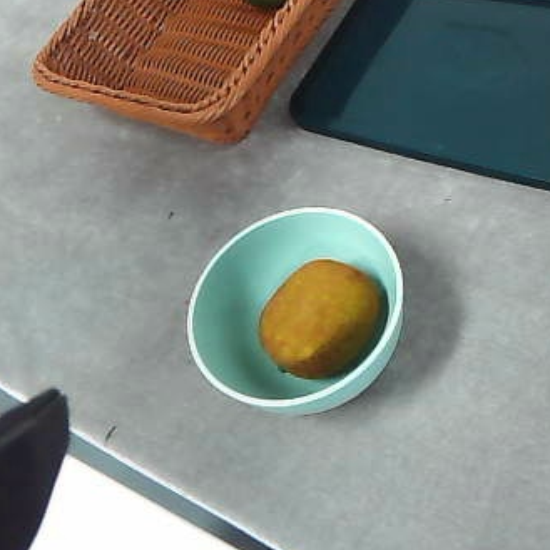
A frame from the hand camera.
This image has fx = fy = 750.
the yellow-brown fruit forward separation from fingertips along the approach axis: 26 centimetres.
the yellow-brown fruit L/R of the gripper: Left.
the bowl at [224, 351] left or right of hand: Left.
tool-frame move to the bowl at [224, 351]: Left 7 centimetres; down 14 centimetres; forward 26 centimetres.
